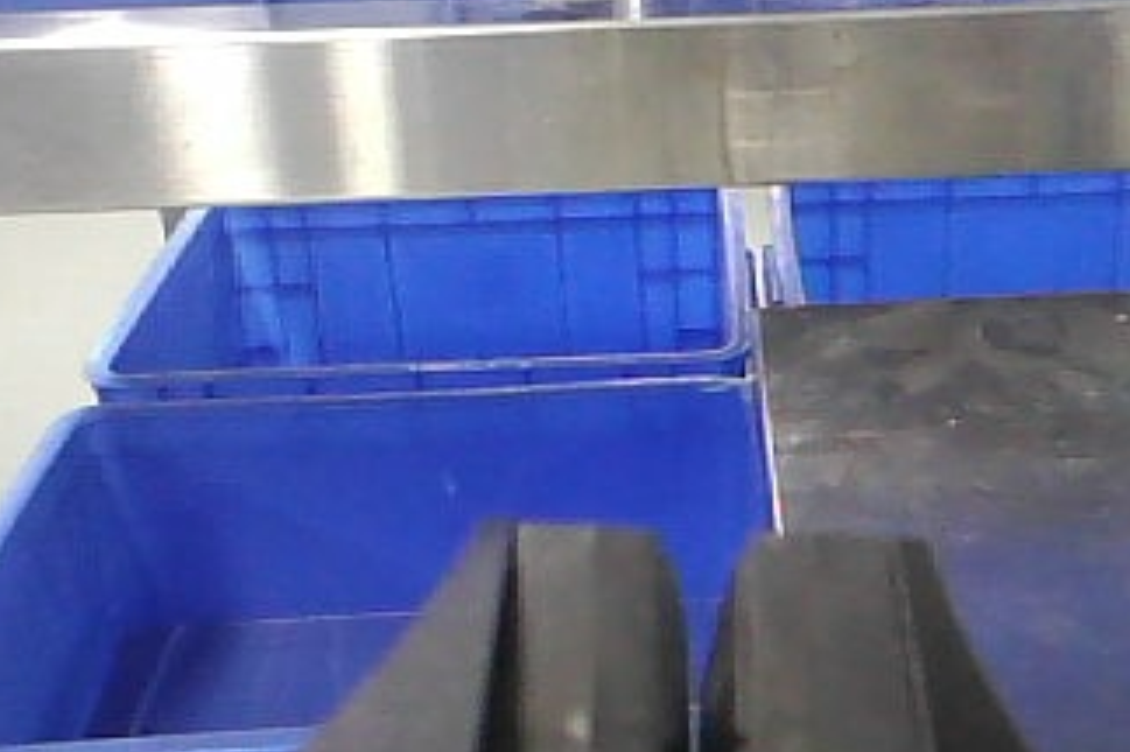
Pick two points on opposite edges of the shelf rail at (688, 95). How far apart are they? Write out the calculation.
Real size: about 5.8 cm
Endpoints: (686, 20), (692, 188)
Apparent size = sqrt((692 - 686)^2 + (188 - 20)^2) = 168 px
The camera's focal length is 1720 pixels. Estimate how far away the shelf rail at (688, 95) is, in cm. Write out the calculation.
Depth = focal length * real size / apparent size = 1720 * 5.8 / 168 = 59.4 cm
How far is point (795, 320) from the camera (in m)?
0.596
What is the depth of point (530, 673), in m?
0.103
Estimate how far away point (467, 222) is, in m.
1.367
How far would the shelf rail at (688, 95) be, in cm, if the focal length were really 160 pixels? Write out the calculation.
Depth = focal length * real size / apparent size = 160 * 5.8 / 168 = 5.5 cm
